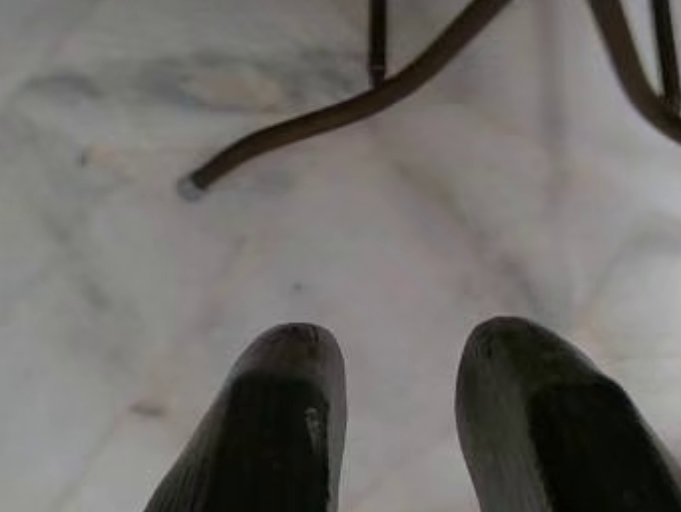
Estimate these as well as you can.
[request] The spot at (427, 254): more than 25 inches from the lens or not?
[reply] Yep.
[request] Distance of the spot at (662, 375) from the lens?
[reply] 29.2 inches.
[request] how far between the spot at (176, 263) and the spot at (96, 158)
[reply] 6.2 inches.
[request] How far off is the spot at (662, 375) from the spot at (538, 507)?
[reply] 29.1 inches.
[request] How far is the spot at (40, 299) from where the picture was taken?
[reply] 33.0 inches.
